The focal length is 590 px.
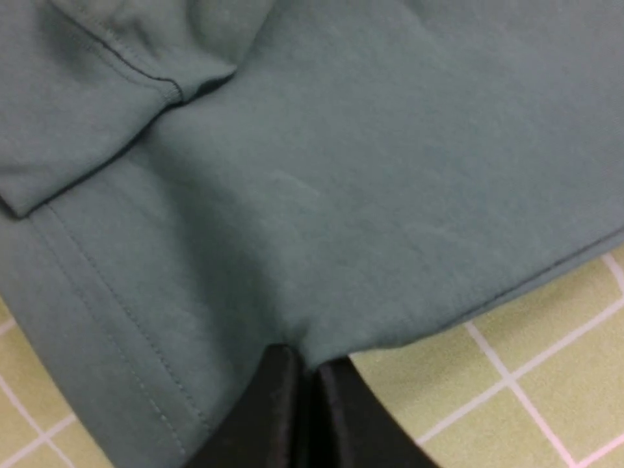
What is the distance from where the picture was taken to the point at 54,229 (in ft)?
0.567

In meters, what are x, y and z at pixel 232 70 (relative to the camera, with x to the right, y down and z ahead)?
(-0.023, -0.048, 0.171)

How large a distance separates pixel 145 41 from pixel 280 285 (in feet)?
0.266

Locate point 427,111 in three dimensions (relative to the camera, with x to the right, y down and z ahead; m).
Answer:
(0.032, -0.034, 0.165)

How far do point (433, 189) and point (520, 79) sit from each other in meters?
0.039

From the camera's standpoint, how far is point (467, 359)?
0.204 meters

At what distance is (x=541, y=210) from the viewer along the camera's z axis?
16.1cm

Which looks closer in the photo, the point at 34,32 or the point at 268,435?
the point at 268,435

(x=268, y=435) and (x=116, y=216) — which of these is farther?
(x=116, y=216)

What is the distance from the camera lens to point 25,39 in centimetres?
16.7

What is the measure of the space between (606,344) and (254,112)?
14.1 centimetres

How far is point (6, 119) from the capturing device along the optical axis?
166 mm

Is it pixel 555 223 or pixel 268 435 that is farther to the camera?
pixel 555 223

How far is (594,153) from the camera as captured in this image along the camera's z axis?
16.3 centimetres

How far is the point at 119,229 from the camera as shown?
0.566ft

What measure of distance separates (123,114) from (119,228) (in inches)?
1.31

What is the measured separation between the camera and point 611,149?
163 mm

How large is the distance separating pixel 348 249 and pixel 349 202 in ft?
0.045

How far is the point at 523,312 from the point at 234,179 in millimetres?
110

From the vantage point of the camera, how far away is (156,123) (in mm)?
172

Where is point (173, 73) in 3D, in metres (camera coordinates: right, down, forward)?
(-0.040, -0.046, 0.169)
